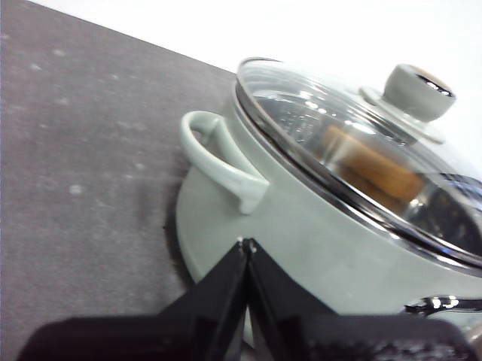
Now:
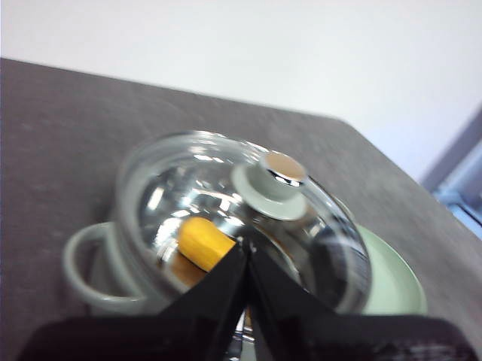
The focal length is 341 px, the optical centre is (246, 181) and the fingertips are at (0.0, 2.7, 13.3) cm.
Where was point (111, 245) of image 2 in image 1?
[225, 131]
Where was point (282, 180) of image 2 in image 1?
[432, 86]
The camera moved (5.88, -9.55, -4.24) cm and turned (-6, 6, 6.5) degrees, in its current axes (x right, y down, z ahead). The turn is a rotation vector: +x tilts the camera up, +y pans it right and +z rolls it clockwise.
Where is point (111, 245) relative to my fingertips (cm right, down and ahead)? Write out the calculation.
Match in image 1: (225, 131)
Lens distortion: small
Without the rotation = (225, 131) rotated by (6, -6, -6.5) degrees = (180, 98)
Parallax in y = 98 − 245 = -147 px
Pixels from centre = 98 − 181 = -83 px
Depth = (focal length × move down − pixels from centre × move ahead) ÷ parallax = (341 × (-9.55) − (-83) × (-4.24)) ÷ (-147) = (-3256.55 − 351.92) ÷ (-147) = -3608.47 ÷ (-147) = 24.5 cm
Right of the camera = (x − centre x) × depth ÷ focal length = (111 − 246) × 24.5 ÷ 341 = -9.7 cm
Down from the camera = (y − centre y) × depth ÷ focal length = (245 − 181) × 24.5 ÷ 341 = 4.6 cm
Offset = (right, down, depth) − fingertips = (-9.7, 4.6, 24.5) − (0.0, 2.7, 13.3) = (-9.7, 1.9, 11.2) cm
Between the fingers? no
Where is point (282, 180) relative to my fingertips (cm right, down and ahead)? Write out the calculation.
Match in image 1: (432, 86)
Lens distortion: small
Without the rotation = (432, 86) rotated by (6, -6, -6.5) degrees = (380, 33)
Parallax in y = 33 − 180 = -147 px
Pixels from centre = 33 − 181 = -148 px
Depth = (focal length × move down − pixels from centre × move ahead) ÷ parallax = (341 × (-9.55) − (-148) × (-4.24)) ÷ (-147) = (-3256.55 − 627.52) ÷ (-147) = -3884.07 ÷ (-147) = 26.4 cm
Right of the camera = (x − centre x) × depth ÷ focal length = (282 − 246) × 26.4 ÷ 341 = 2.8 cm
Down from the camera = (y − centre y) × depth ÷ focal length = (180 − 181) × 26.4 ÷ 341 = -0.1 cm
Offset = (right, down, depth) − fingertips = (2.8, -0.1, 26.4) − (0.0, 2.7, 13.3) = (2.8, -2.8, 13.1) cm
Between the fingers? no
